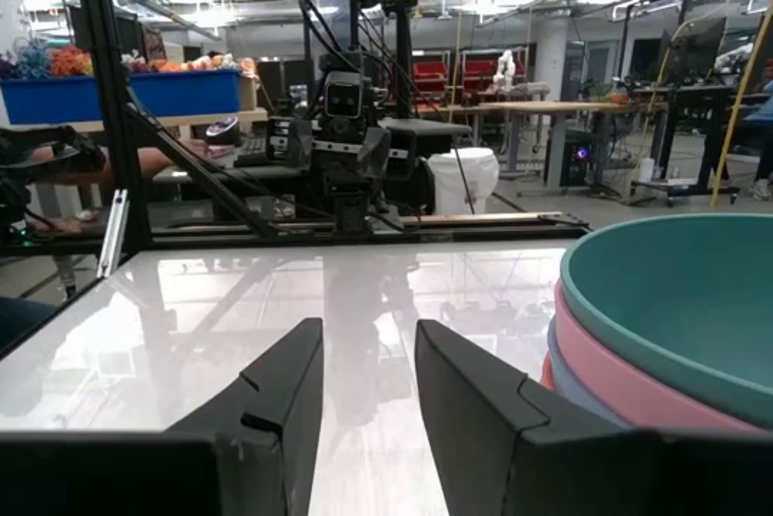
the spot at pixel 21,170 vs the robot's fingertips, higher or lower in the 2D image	higher
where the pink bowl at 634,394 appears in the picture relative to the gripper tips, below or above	below
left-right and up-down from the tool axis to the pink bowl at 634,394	9.6 centimetres to the right, then 4.1 centimetres down
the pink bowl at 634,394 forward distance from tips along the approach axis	3.4 centimetres
